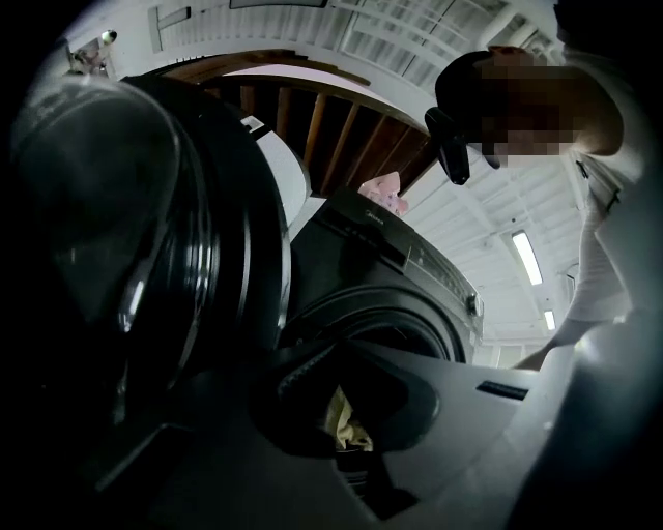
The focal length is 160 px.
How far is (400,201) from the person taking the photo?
1.650 feet

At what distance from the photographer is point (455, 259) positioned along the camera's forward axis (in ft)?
8.123

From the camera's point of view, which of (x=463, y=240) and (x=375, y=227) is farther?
(x=463, y=240)

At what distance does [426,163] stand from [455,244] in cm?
149.3

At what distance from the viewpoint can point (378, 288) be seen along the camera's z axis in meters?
0.262

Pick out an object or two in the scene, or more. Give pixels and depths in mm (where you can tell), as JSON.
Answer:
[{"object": "machine", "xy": [405, 280], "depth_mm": 280}, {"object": "cloth", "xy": [348, 419]}]

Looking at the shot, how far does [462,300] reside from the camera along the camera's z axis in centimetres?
32.9

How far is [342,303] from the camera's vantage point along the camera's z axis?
9.42 inches

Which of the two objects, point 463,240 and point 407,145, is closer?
point 407,145

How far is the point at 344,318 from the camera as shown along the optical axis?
239 millimetres

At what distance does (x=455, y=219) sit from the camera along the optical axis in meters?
1.874

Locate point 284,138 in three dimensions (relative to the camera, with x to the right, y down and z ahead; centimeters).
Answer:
(-46.2, -116.0, 115.0)

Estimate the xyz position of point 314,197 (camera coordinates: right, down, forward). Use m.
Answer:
(-0.268, -0.882, 1.906)

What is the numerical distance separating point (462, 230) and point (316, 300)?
263.7 cm

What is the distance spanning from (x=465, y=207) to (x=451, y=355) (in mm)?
2202

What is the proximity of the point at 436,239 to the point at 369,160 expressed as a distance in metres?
1.749

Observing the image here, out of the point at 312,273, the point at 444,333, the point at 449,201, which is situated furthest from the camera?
the point at 449,201

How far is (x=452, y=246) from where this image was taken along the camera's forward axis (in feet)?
7.531
